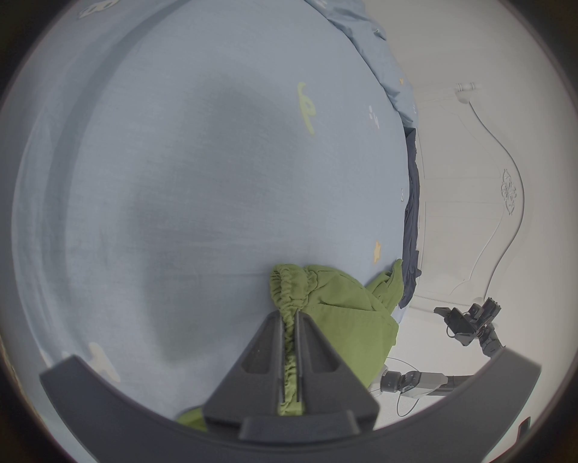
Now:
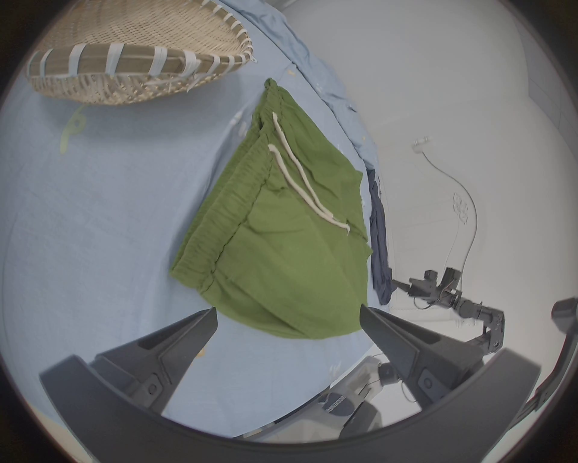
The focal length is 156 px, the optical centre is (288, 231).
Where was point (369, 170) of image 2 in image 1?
[409, 130]
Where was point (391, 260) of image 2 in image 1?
[420, 241]
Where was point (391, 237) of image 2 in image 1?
[424, 211]
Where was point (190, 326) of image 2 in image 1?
on the gripper
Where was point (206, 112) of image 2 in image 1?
out of view
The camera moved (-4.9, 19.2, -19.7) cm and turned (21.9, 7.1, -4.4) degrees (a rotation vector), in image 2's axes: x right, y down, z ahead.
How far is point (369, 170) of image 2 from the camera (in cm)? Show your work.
Same point in image 1: (409, 130)
Lens distortion: too large to triangulate
Depth by eye ≈ 79.0 cm
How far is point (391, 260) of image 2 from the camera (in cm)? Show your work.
Same point in image 1: (420, 241)
Lens distortion: too large to triangulate
Depth by eye ≈ 91.8 cm
